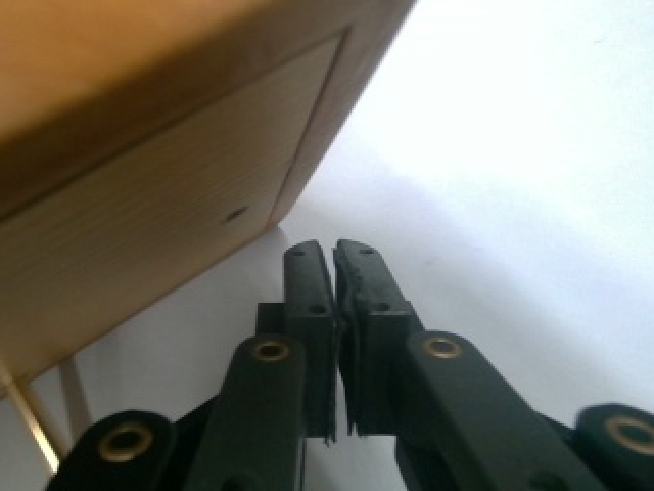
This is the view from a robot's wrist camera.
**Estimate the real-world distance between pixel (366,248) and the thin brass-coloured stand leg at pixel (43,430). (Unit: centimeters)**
10.6 centimeters.

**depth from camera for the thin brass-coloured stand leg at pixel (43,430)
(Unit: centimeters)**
12.0 centimeters.

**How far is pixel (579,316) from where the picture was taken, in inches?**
5.2 inches.

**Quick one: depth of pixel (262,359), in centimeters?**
6.6 centimeters.

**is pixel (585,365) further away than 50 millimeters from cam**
Yes.

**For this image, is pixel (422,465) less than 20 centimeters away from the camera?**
Yes.

